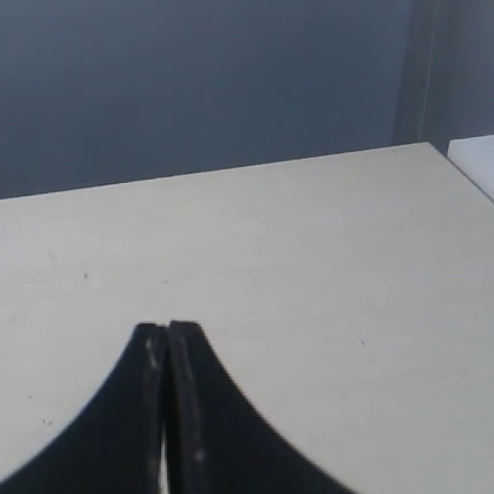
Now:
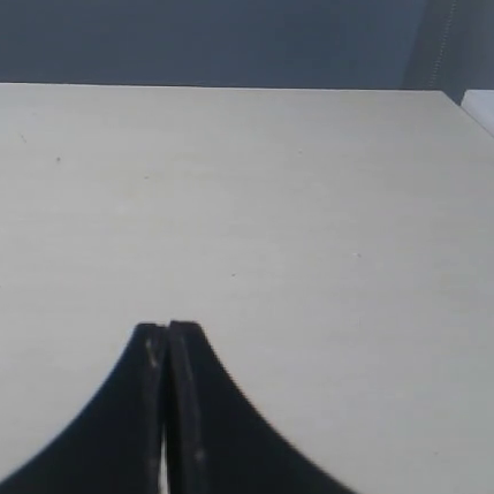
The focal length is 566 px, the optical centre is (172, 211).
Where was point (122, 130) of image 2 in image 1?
[138, 234]
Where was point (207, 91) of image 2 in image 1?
[210, 177]
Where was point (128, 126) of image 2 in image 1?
[143, 228]
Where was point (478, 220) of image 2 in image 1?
[469, 287]
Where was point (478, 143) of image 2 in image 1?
[464, 199]
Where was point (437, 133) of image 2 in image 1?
[425, 193]
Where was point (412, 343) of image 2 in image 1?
[418, 430]
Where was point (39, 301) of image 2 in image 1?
hidden
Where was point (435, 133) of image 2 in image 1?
[424, 193]
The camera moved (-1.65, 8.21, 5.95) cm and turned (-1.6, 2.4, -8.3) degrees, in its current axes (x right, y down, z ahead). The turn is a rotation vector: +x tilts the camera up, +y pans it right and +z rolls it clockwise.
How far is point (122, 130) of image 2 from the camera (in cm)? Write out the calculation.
Same point in image 1: (138, 234)
Lens distortion: small
Corrected for the turn = (138, 234) rotated by (1.6, -2.4, 8.3) degrees = (112, 211)
Parallax in y = 211 − 130 = 81 px
Pixels from centre = 211 − 211 = 0 px
Depth = (focal length × move down − pixels from centre × move ahead) / parallax = (566 × 8.21 − 0 × 5.95) / 81 = (4646.86 − 0) / 81 = 4646.86 / 81 = 57.4 cm
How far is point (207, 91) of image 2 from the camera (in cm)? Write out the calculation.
Same point in image 1: (210, 177)
Lens distortion: small
Corrected for the turn = (210, 177) rotated by (1.6, -2.4, 8.3) degrees = (192, 165)
Parallax in y = 165 − 91 = 74 px
Pixels from centre = 165 − 211 = -46 px
Depth = (focal length × move down − pixels from centre × move ahead) / parallax = (566 × 8.21 − (-46) × 5.95) / 74 = (4646.86 − (-273.7)) / 74 = 4920.56 / 74 = 66.5 cm
